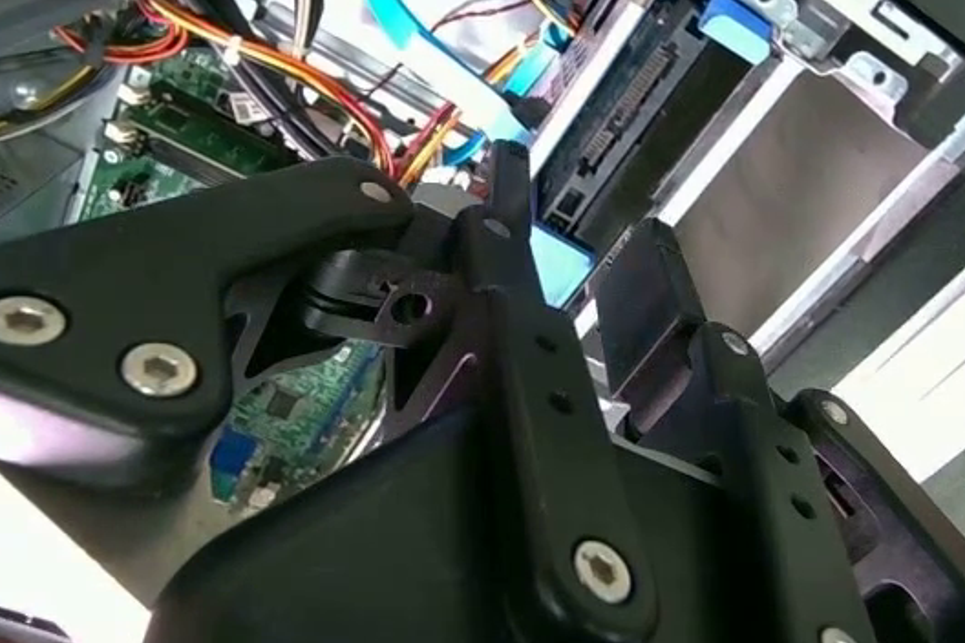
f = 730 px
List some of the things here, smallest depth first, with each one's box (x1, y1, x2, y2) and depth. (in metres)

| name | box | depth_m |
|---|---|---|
| green circuit board | [150, 49, 228, 108] | 0.320 |
| green circuit board | [73, 62, 384, 513] | 0.431 |

